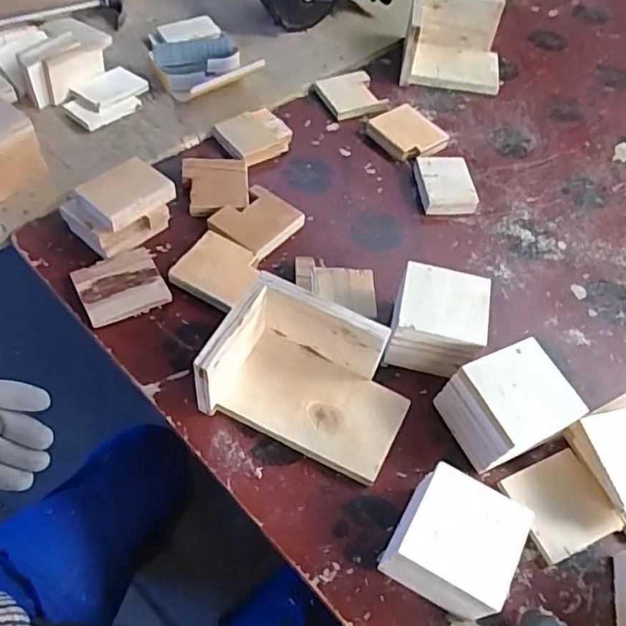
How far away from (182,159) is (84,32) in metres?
0.262

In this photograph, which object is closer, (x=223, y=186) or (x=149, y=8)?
(x=223, y=186)

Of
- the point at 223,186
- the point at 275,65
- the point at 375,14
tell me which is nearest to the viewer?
the point at 223,186

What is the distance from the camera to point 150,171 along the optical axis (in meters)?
0.669

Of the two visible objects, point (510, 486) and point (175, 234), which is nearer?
point (510, 486)

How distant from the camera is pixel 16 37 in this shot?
78.1 cm

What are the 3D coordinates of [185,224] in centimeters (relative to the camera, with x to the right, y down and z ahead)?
(-15.7, -10.5, 71.2)

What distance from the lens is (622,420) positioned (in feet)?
1.797

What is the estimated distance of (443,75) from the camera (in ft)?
3.086

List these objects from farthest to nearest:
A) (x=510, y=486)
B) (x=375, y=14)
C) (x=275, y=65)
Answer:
(x=375, y=14), (x=275, y=65), (x=510, y=486)

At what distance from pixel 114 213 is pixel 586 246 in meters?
0.586

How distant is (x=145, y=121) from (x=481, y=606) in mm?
703

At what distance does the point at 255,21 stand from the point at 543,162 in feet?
1.605

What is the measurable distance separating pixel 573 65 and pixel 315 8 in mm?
438

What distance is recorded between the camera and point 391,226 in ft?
2.458

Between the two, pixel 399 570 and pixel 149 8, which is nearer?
pixel 399 570

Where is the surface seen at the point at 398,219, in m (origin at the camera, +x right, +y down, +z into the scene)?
(0.110, -0.118, 0.760)

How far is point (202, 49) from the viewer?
0.861 metres

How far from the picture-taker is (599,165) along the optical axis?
0.866 metres

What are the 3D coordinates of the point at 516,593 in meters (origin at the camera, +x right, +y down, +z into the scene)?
(0.187, 0.257, 0.499)

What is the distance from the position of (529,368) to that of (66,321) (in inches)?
39.35

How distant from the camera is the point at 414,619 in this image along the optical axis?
1.567ft

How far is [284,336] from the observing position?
608 millimetres
